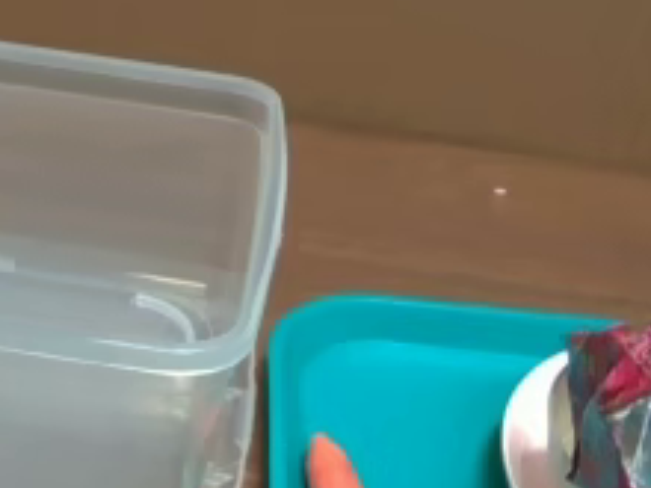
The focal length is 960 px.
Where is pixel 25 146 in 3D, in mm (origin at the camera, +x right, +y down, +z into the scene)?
(-125, -41, 388)

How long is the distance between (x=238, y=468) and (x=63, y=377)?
4.45 inches

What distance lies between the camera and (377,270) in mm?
468

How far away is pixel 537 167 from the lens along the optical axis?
60.6cm

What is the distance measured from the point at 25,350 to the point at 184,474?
0.306ft

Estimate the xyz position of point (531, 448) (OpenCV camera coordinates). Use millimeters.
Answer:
(69, 70, 339)

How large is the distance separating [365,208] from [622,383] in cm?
28.0

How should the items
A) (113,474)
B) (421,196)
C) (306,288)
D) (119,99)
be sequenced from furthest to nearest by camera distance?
(421,196), (306,288), (119,99), (113,474)

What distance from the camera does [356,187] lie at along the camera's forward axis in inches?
21.21

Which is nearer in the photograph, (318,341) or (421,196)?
(318,341)

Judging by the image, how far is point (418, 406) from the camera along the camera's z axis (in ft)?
1.26

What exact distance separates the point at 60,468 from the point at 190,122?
154 mm

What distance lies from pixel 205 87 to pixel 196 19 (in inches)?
8.80

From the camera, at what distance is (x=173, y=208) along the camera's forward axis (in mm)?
402

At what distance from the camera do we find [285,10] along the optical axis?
0.58 metres

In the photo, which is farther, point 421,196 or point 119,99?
point 421,196

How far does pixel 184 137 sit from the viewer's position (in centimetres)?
38.4

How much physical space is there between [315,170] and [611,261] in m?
0.17

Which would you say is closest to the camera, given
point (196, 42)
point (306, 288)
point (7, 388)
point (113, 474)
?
point (7, 388)

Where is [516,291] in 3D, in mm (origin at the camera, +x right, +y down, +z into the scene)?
(89, 23, 474)

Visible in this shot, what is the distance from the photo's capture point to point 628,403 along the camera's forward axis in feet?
0.79

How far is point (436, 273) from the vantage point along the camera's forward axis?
47.7cm

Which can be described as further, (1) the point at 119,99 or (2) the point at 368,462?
(1) the point at 119,99
